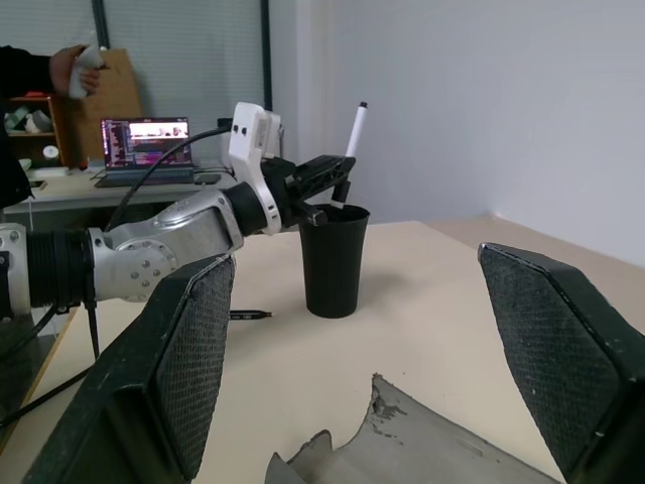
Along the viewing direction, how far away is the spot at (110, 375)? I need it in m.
0.057 m
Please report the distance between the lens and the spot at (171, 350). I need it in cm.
6.2 cm
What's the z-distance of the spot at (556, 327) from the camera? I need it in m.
0.070 m
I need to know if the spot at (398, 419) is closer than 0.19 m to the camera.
no
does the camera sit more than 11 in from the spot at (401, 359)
yes
